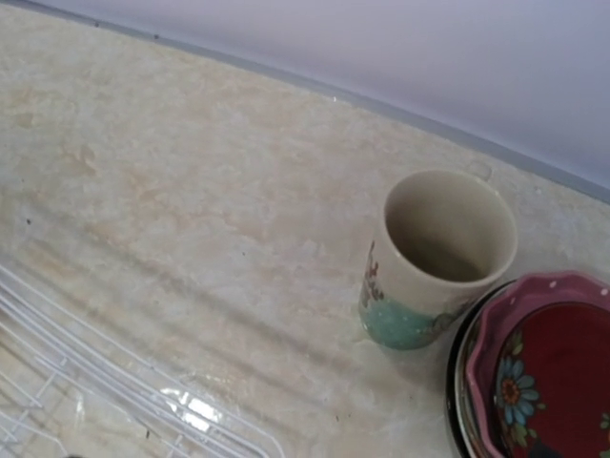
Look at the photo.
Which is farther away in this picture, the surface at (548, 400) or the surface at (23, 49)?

Probably the surface at (23, 49).

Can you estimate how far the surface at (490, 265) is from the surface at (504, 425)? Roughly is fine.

Estimated: 0.11m.

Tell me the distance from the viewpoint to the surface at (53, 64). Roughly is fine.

I'd estimate 0.58m.

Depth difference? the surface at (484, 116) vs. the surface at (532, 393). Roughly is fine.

It's 0.22m deeper.

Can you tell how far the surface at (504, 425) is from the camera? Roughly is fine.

I'd say 0.29m.

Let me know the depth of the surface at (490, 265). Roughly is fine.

It's about 0.32m away.

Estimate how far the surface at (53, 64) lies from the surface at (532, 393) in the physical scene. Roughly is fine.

Roughly 0.65m in a straight line.

